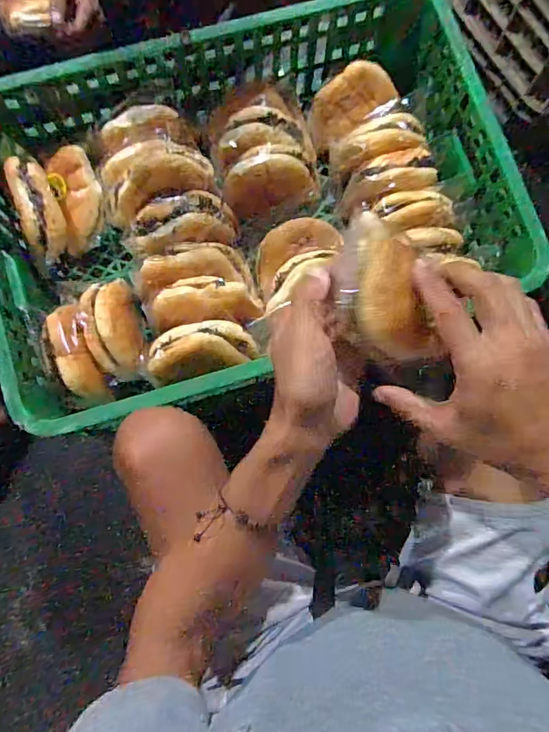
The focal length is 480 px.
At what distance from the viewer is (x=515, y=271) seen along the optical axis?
58.1cm

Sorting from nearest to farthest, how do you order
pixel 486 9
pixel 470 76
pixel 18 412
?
1. pixel 18 412
2. pixel 470 76
3. pixel 486 9

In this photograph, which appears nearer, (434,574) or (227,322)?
(434,574)

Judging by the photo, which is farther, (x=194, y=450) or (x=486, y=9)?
(x=486, y=9)

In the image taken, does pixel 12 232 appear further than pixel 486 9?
No

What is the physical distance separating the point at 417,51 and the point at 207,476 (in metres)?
0.605

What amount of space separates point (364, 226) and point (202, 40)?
1.476ft

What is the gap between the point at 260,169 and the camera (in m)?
0.597

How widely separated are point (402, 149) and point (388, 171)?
31mm

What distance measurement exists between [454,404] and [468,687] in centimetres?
18.8

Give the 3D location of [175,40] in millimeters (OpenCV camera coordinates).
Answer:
(-121, -395, 592)

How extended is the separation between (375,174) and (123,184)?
1.042ft

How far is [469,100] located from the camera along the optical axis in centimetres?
58.9

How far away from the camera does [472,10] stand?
0.884 meters

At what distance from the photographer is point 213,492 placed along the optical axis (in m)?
0.496

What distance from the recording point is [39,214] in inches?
23.61

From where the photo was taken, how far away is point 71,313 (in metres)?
0.588

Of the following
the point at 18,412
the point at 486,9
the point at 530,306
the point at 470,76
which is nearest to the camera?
the point at 530,306

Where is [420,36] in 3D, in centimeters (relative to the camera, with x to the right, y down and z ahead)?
(18.8, -42.5, 62.9)

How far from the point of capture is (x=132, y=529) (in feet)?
1.463

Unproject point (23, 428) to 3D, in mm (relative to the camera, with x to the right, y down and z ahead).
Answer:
(-259, 65, 492)

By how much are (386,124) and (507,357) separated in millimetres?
450

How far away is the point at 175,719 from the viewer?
28.4cm
